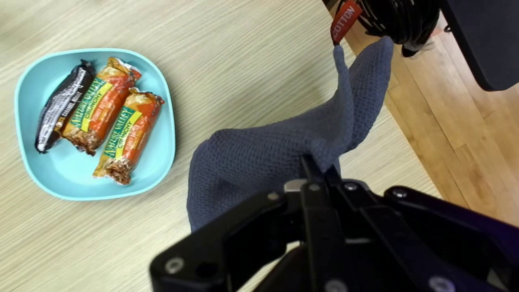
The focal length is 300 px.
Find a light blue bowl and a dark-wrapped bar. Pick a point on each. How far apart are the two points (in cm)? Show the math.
Light blue bowl: at (73, 181), depth ≈ 39.3 cm
Dark-wrapped bar: at (63, 108), depth ≈ 36.6 cm
Difference across the image ≈ 9.4 cm
Depth difference = 39.3 - 36.6 = 2.7 cm
Distance = √(difference across the image² + depth difference²) = √(9.4² + 2.7²) = 9.8 cm
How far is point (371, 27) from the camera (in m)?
0.526
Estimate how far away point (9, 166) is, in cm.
39.2
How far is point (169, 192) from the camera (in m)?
0.412
